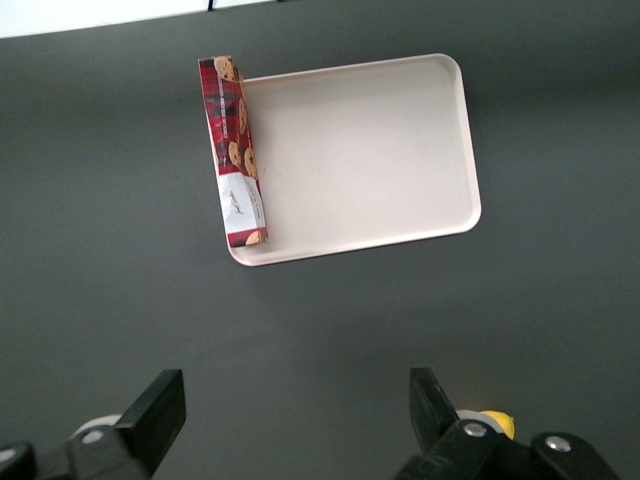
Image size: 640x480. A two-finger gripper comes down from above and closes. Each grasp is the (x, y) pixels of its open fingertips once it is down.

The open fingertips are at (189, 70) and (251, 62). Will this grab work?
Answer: No

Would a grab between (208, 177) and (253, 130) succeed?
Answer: Yes

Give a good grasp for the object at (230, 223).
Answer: [[200, 159], [261, 152]]

